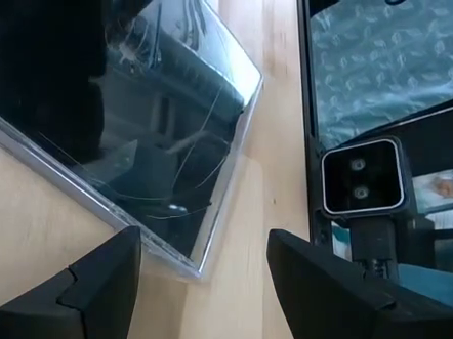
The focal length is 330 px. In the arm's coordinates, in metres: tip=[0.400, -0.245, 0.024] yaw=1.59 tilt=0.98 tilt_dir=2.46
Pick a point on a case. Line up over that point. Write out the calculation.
Case: at (194, 255)
Where the gripper would land: (182, 249)
Offset right in the picture ≈ 0.006 m
Offset up in the picture ≈ -0.002 m
Picture right, in the arm's axes = (cos(yaw), sin(yaw)) = (cos(1.59), sin(1.59)) = (-0.019, 1.000)
Picture up, in the arm's axes = (-sin(yaw), cos(yaw)) = (-1.000, -0.019)
Move = offset right * picture right + offset up * picture up = 0.006 * (-0.019, 1.000) + (-0.002) * (-1.000, -0.019) = (0.002, 0.006) m
New position = tip + move = (0.400, -0.245) + (0.002, 0.006) = (0.402, -0.239) m
Distance to move = sqrt(0.002^2 + 0.006^2) = 0.006 m
Lined up before the move (within 0.02 m)? 0.006 < 0.02, so yes
